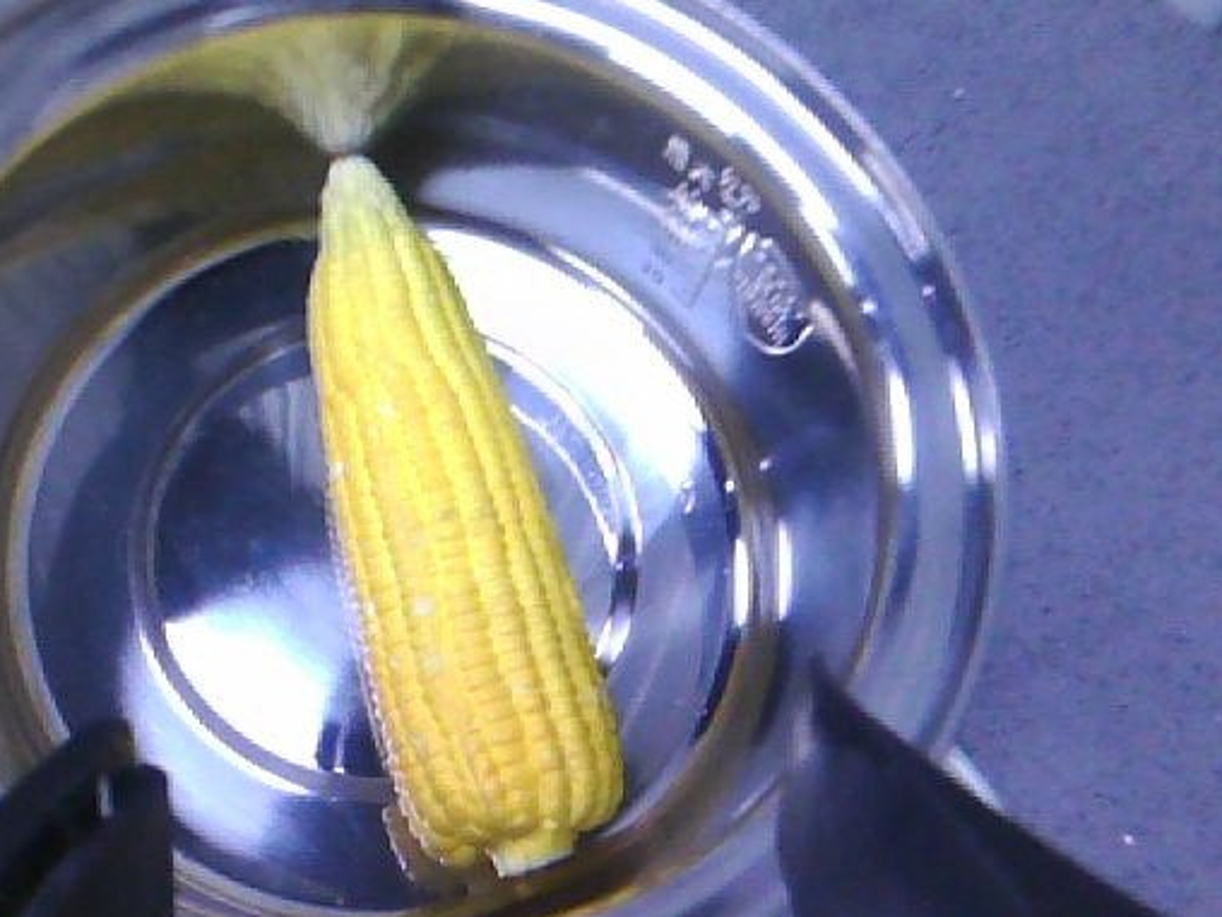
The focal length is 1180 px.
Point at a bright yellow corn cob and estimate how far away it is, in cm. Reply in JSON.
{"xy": [494, 718], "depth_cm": 24.8}
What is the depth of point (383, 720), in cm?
26.1
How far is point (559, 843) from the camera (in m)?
0.242
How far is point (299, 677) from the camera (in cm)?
30.9
